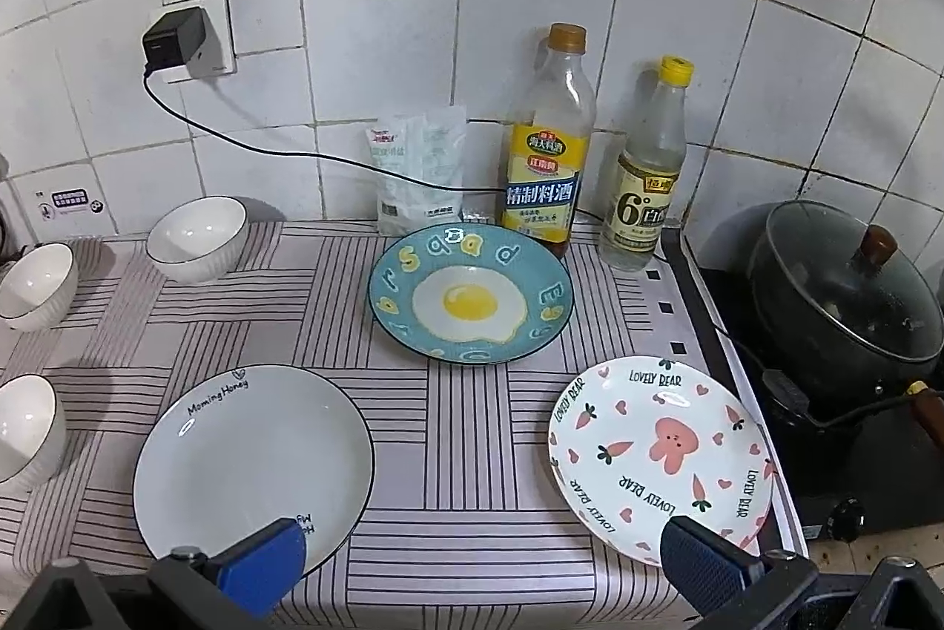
Operator: How wide is the teal plate at (x=471, y=291) from the gripper's point of view?
Options: 4.6cm | 19.8cm | 9.5cm
Robot: 19.8cm
Operator: How far from the camera would you say the teal plate at (x=471, y=291) is?
Options: 86.8cm | 21.9cm | 54.8cm | 34.6cm
Robot: 54.8cm
Operator: How far is the ribbed white bowl at (x=202, y=228) away from the teal plate at (x=471, y=291)?
Options: 20.4cm | 51.0cm | 32.2cm | 12.9cm
Robot: 32.2cm
Operator: Find the depth of the ribbed white bowl at (x=202, y=228).
Options: 26.7cm | 55.3cm
Robot: 55.3cm
